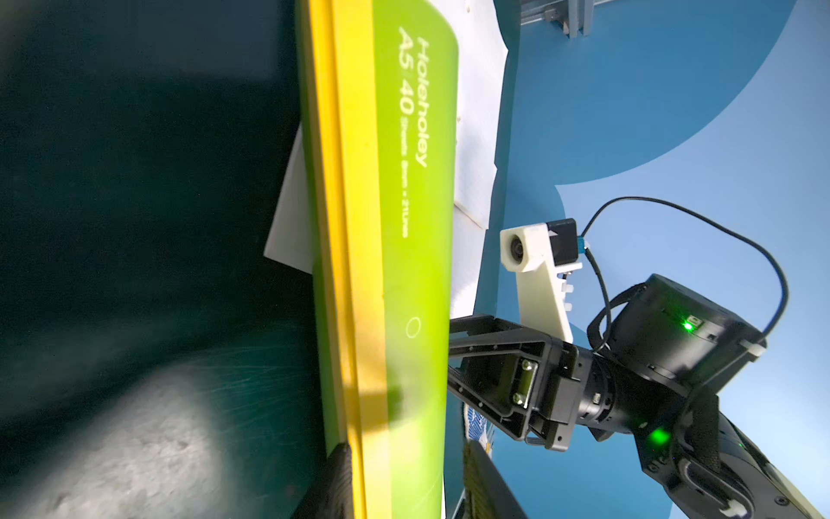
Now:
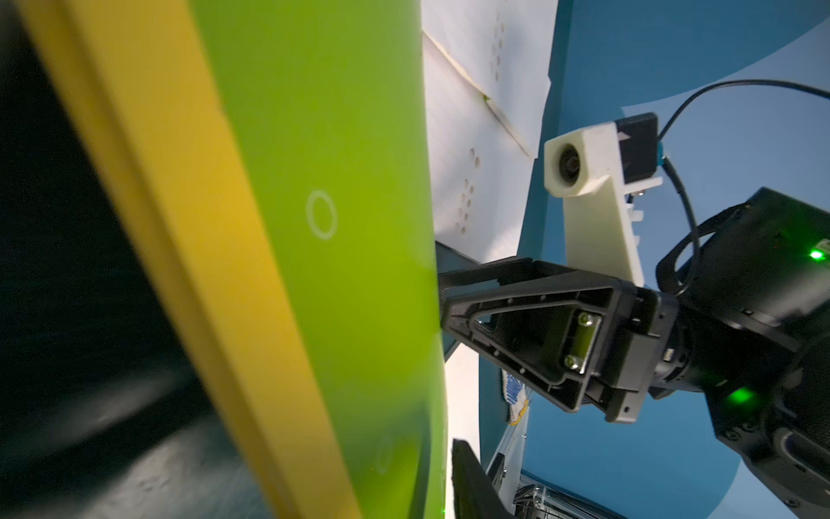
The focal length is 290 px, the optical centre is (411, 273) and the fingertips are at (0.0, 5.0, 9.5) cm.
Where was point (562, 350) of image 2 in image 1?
[511, 389]
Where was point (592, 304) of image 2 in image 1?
[531, 353]
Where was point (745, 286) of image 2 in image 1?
[647, 346]
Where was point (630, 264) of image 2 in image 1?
[562, 325]
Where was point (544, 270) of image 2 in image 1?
[501, 326]
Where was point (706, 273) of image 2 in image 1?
[621, 335]
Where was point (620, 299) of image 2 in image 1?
[550, 350]
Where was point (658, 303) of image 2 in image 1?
[577, 355]
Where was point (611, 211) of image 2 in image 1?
[547, 284]
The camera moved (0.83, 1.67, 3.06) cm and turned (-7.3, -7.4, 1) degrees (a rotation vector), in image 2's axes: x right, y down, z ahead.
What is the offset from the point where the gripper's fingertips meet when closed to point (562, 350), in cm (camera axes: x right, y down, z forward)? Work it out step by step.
Match in image 1: (511, 389)
Lens distortion: small, but non-square pixels can throw off triangulation
Depth by eye ≈ 14.8 cm
Right of the camera ≈ 7.7 cm
Down from the camera ≈ 3.7 cm
Offset = (right, down, depth) − fingertips = (7.7, 3.7, 14.8) − (0.0, 5.0, 9.5) = (7.7, -1.3, 5.3) cm
Between the fingers? no
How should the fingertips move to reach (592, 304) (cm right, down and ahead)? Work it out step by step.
Match in image 1: (531, 353)
Lens distortion: small, but non-square pixels can throw off triangulation
Depth by eye ≈ 14.4 cm
Right of the camera = (x − centre x) × depth / focal length = (592 − 411) × 14.4 / 290 = 9.0 cm
Down from the camera = (y − centre y) × depth / focal length = (304 − 273) × 14.4 / 290 = 1.5 cm
Offset = (right, down, depth) − fingertips = (9.0, 1.5, 14.4) − (0.0, 5.0, 9.5) = (9.0, -3.5, 4.9) cm
Between the fingers? no
